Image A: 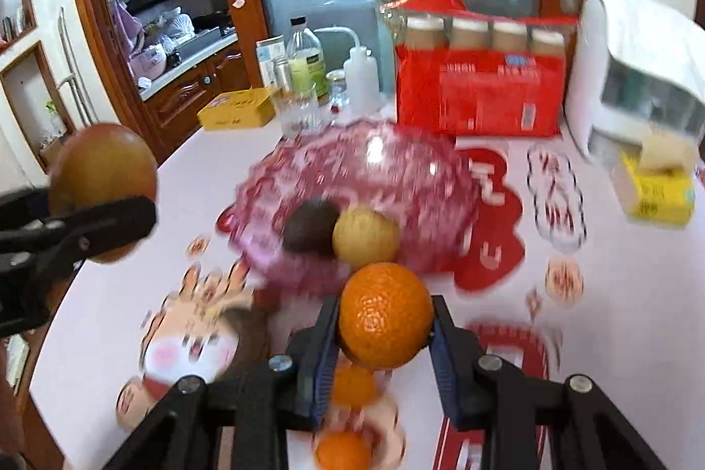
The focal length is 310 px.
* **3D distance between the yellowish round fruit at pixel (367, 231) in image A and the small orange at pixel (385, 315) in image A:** 19 cm.
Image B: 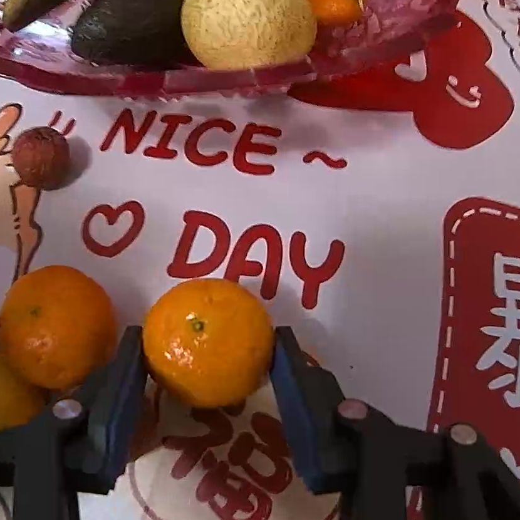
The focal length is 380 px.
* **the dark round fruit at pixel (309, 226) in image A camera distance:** 32 cm.
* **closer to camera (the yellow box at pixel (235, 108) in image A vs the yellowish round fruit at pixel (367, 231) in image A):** The yellowish round fruit.
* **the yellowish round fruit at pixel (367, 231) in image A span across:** 7 cm.
